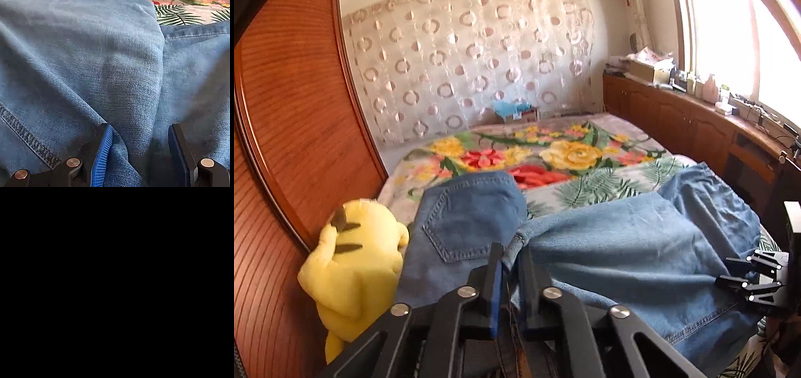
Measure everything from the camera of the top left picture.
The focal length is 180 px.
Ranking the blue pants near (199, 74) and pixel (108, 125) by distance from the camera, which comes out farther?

blue pants near (199, 74)

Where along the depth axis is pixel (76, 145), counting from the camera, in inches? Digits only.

4.6

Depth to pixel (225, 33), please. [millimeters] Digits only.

201

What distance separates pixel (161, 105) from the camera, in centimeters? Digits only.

14.6

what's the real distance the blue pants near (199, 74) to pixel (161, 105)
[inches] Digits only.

2.1

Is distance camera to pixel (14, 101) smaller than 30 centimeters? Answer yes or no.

yes

